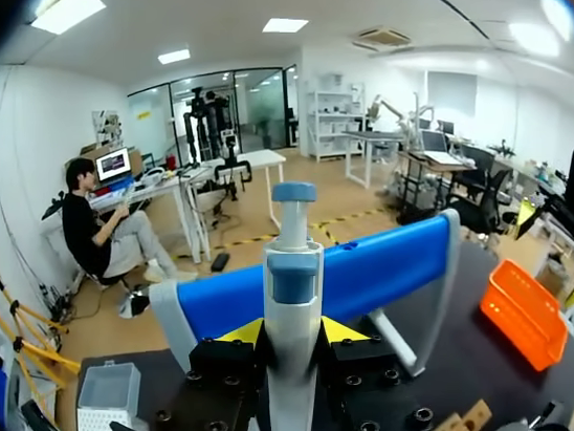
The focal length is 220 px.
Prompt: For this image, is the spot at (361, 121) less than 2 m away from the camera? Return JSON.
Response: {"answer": false}

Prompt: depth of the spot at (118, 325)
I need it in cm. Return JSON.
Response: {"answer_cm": 115.4}

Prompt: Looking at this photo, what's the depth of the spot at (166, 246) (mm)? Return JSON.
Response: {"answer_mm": 2047}

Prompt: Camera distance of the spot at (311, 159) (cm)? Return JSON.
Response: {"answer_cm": 449.1}

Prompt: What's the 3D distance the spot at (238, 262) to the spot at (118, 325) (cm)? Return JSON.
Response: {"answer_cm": 113.9}

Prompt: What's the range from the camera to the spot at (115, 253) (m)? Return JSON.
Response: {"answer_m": 1.105}

